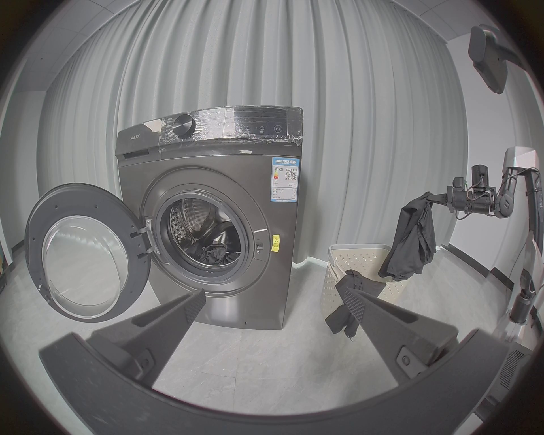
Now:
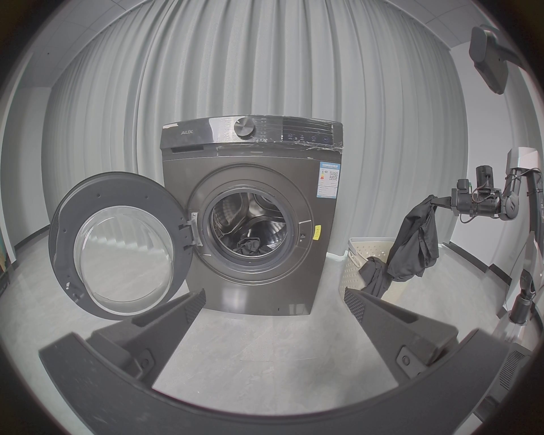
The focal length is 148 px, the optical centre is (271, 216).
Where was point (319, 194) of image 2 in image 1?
[273, 198]
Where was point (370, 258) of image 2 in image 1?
[348, 272]
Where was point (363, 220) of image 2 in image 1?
[351, 223]
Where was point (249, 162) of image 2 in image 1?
[192, 164]
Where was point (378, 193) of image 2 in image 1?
[369, 194]
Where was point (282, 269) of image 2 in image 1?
[242, 282]
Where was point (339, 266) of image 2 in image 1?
[324, 274]
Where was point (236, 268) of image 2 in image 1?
[194, 278]
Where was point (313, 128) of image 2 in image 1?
[262, 117]
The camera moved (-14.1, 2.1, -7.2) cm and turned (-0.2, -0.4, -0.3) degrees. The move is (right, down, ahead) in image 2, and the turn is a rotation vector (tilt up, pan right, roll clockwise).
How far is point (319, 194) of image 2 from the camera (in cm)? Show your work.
Match in image 1: (273, 198)
Lens distortion: small
Corrected for the turn = (273, 198) rotated by (0.2, 0.4, 0.3) degrees = (274, 197)
Shift in x = 274 - 319 = -45 px
Pixels from centre = 274 - 271 = 3 px
Depth = (focal length · move right - pixels from centre · move ahead) / shift = (148 · (-14.1) - 3 · (-7.2)) / (-45) = (-2086.8 - (-21.6)) / (-45) = -2065.2 / (-45) = 45.9 cm
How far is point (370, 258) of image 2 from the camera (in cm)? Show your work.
Match in image 1: (348, 272)
Lens distortion: too large to triangulate
Depth ≈ 55.0 cm
